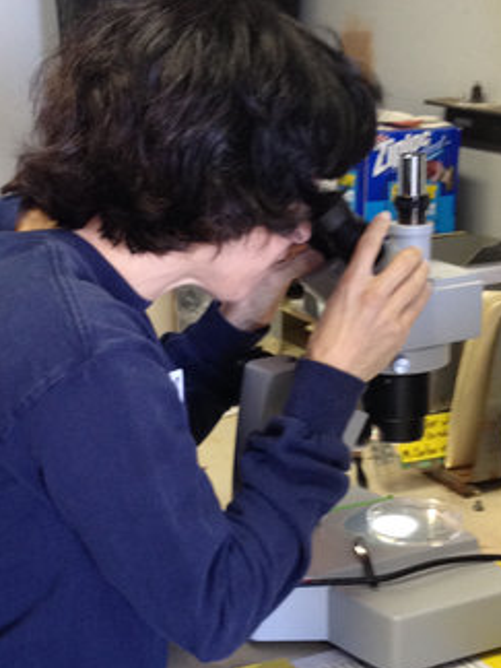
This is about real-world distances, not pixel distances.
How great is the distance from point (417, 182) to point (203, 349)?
0.92 ft

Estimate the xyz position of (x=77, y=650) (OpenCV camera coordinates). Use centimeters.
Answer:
(-13, 24, 92)

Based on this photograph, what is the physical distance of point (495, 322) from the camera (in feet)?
4.64

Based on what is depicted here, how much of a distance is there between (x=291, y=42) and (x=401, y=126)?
976mm

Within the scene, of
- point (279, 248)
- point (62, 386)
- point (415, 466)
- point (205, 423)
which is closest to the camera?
point (62, 386)

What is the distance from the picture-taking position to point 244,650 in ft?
3.60

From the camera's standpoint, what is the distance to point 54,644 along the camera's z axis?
916mm

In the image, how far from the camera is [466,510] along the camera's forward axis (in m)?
1.40

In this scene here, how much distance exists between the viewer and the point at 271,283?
3.83ft

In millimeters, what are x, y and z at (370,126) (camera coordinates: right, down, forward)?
(94, -162, 975)

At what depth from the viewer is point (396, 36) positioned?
212cm

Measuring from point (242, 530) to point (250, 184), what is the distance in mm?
257

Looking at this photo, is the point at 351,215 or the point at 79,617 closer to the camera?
the point at 79,617

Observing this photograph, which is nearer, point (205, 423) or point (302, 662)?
point (302, 662)

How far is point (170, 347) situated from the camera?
1260 mm

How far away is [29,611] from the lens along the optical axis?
91 centimetres

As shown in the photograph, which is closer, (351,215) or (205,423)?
(351,215)

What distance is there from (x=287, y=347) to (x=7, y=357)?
979 millimetres

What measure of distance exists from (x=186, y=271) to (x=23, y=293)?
0.59 feet

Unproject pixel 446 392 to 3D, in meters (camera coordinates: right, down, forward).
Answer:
(0.24, 0.07, 1.49)

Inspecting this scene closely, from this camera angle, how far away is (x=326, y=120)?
92 cm

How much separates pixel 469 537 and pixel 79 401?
20.2 inches

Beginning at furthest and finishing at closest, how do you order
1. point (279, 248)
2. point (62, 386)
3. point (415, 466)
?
point (415, 466) > point (279, 248) > point (62, 386)
